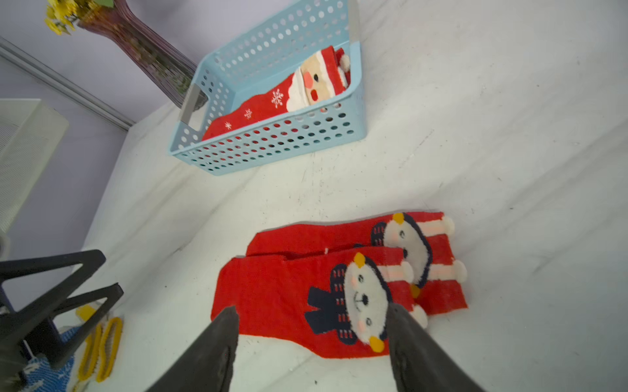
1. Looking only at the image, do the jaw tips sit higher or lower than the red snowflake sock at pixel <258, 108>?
Lower.
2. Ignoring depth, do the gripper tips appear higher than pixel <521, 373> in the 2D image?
Yes.
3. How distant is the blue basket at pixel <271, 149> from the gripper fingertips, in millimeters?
245 mm.
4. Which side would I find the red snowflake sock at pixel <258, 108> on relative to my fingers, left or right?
Left.
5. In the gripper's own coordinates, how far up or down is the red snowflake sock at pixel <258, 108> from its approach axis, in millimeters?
Up: 44 mm.
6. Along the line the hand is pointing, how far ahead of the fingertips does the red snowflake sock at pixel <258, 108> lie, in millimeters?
286 mm.
